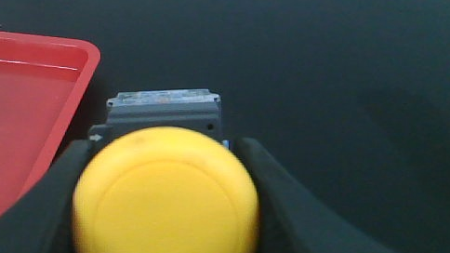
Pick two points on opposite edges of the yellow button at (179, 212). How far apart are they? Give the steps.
True size ≈ 3.6 cm
Edge pixels: (73, 212), (258, 212)
Size in the image = 258 − 73 = 185 px
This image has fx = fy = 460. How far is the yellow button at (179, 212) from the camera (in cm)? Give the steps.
Distance = focal length × true size ÷ size in the image = 460 × 3.6 ÷ 185 = 9.0 cm
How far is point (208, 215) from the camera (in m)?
0.085
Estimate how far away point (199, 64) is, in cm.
57.9
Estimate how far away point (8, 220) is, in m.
0.081
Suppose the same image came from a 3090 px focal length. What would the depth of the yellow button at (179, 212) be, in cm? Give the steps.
Distance = focal length × true size ÷ size in the image = 3090 × 3.6 ÷ 185 = 60.1 cm
